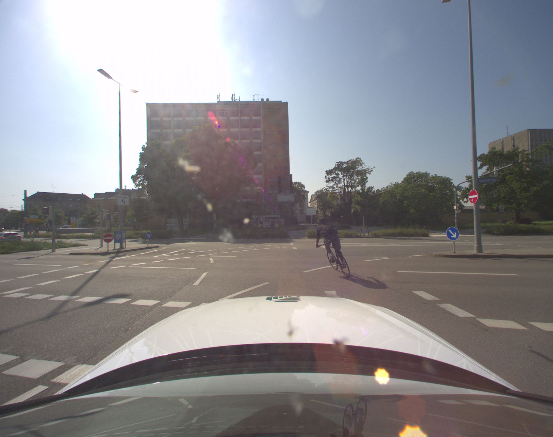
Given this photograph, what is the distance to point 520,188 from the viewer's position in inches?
1087

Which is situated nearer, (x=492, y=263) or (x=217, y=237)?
(x=492, y=263)

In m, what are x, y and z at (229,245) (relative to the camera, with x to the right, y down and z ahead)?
(-4.11, 2.21, 16.61)

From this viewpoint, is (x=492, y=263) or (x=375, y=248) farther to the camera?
(x=375, y=248)

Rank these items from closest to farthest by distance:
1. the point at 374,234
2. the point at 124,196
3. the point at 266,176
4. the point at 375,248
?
the point at 375,248, the point at 124,196, the point at 374,234, the point at 266,176

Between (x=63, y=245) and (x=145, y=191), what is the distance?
19827 mm

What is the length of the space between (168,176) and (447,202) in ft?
132

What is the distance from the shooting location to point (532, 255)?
8.03 m

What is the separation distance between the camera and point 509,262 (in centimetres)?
715

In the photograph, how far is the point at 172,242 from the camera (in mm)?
21701

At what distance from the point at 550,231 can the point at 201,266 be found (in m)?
31.5

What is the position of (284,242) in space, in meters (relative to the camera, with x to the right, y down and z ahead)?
(0.36, 2.19, 18.51)

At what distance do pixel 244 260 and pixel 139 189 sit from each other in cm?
3717

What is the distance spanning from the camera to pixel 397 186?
29961 mm

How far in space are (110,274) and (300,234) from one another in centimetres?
2210

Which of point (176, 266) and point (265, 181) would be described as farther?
point (265, 181)

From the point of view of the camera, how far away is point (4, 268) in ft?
27.9

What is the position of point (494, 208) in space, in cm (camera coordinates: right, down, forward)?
(3389, -141, 3282)

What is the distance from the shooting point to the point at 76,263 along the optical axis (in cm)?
949

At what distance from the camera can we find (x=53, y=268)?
321 inches

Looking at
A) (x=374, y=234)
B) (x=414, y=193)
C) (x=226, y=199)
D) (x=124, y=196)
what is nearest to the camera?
(x=124, y=196)

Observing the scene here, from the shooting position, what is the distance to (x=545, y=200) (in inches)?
1033

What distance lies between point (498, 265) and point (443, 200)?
71.9 ft
